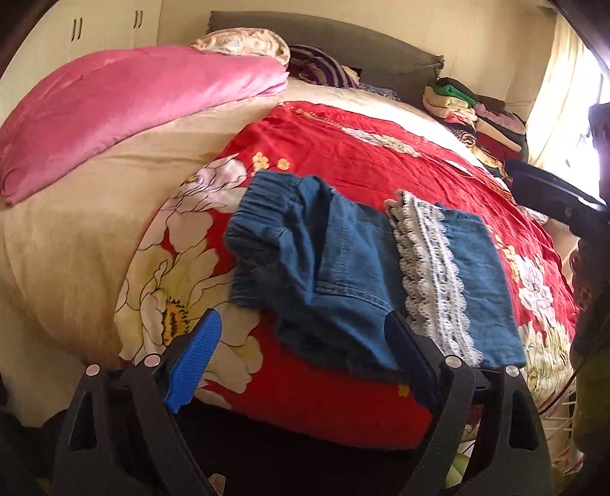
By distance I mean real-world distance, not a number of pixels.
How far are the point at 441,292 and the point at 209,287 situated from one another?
202 millimetres

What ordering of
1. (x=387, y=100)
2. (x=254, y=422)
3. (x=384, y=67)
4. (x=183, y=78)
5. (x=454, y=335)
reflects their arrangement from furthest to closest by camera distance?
(x=384, y=67), (x=387, y=100), (x=183, y=78), (x=454, y=335), (x=254, y=422)

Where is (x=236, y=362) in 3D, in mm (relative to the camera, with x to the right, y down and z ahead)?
(-50, 82, 155)

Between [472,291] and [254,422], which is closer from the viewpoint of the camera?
[254,422]

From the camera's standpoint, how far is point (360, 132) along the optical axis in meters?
0.502

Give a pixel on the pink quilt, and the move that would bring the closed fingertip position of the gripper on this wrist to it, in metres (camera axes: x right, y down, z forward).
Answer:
(126, 110), offset (-0.349, -0.312, 0.167)

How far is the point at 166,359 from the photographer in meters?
0.068

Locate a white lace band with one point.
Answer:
(431,274)

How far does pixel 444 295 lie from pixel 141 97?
23.64 inches

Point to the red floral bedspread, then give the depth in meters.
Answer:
(362, 164), 0.348 meters

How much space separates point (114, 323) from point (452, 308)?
0.978ft

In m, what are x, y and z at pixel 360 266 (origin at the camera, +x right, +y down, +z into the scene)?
(0.043, 0.011, 0.171)

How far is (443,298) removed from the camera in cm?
18.6

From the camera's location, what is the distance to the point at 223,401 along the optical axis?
14.8cm

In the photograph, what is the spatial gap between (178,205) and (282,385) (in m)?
0.196

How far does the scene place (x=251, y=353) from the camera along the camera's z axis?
0.523 feet

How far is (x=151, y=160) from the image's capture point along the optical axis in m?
0.290

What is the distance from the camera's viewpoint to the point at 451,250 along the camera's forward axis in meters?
0.229

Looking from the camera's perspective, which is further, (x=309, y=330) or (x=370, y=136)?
(x=370, y=136)

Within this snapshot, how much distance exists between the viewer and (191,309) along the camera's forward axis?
6.44 inches
